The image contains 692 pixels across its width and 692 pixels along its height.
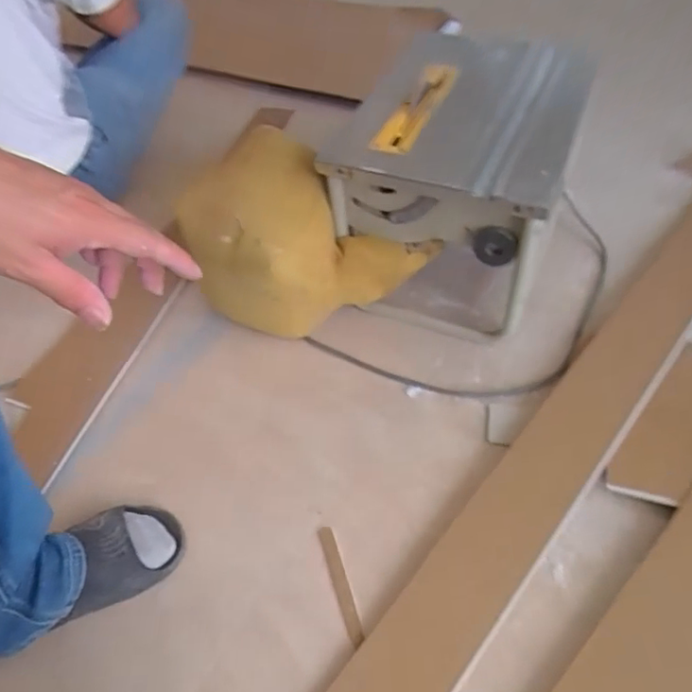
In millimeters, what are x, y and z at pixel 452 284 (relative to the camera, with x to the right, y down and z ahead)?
(180, -105, 957)

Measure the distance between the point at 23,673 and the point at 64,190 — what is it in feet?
1.930

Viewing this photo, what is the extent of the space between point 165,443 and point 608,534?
612 millimetres

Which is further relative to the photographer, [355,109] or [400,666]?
[355,109]

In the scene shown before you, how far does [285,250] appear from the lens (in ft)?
2.370

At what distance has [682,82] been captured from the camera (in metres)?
1.215

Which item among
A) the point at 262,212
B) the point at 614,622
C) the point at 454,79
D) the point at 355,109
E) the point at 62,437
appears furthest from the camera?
the point at 355,109

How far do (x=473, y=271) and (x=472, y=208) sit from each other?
9.09 inches

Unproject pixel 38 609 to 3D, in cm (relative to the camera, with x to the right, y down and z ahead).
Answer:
(-31.7, 27.1, 58.1)

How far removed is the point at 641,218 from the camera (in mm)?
1080

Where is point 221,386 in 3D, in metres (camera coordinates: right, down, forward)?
(-0.194, 0.063, 0.882)

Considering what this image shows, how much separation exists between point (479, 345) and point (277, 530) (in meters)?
0.405

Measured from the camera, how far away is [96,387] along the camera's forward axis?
1.102 m

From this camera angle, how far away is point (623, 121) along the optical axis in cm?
117.4

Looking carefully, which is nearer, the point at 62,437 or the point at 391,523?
the point at 391,523

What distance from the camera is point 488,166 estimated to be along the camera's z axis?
28.44 inches

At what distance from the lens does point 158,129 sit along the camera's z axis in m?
1.089

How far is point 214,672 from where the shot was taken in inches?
24.57

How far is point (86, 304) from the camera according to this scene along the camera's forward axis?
36.5 cm

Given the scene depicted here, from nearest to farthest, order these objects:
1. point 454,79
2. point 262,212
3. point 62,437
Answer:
point 262,212
point 454,79
point 62,437

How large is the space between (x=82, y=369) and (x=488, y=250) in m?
0.793

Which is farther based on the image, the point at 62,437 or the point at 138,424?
the point at 62,437

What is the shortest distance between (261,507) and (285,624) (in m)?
0.159
